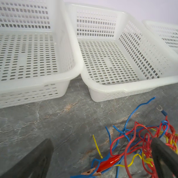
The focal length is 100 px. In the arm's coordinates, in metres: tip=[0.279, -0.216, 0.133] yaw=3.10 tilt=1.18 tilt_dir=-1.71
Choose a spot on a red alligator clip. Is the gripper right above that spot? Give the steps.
Red alligator clip: at (108, 161)
Going straight down, the gripper lands at: (83, 161)
Gap right in the picture ≈ 0.041 m
Gap up in the picture ≈ -0.001 m
Picture right, in the arm's axes = (cos(yaw), sin(yaw)) = (cos(3.10), sin(3.10)) = (-0.999, 0.042)
Picture up, in the arm's axes = (-sin(yaw), cos(yaw)) = (-0.042, -0.999)
Move = gap right × picture right + gap up × picture up = 0.041 × (-0.999, 0.042) + (-0.001) × (-0.042, -0.999) = (-0.041, 0.003) m
Goal = tip + move = (0.279, -0.216) + (-0.041, 0.003) = (0.238, -0.213) m
Length of the move = √((-0.041)² + 0.003²) = 0.041 m
Lined up (within 0.02 m)? 0.041 ≥ 0.02, so no
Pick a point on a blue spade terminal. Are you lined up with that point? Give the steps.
Blue spade terminal: at (163, 112)
Going straight down, the gripper lands at: (83, 161)
Gap right in the picture ≈ 0.200 m
Gap up in the picture ≈ 0.100 m
Picture right, in the arm's axes = (cos(yaw), sin(yaw)) = (cos(3.10), sin(3.10)) = (-0.999, 0.042)
Picture up, in the arm's axes = (-sin(yaw), cos(yaw)) = (-0.042, -0.999)
Move = gap right × picture right + gap up × picture up = 0.200 × (-0.999, 0.042) + 0.100 × (-0.042, -0.999) = (-0.204, -0.091) m
Goal = tip + move = (0.279, -0.216) + (-0.204, -0.091) = (0.075, -0.307) m
Length of the move = √((-0.204)² + (-0.091)²) = 0.223 m
Lined up (within 0.02 m)? 0.223 ≥ 0.02, so no
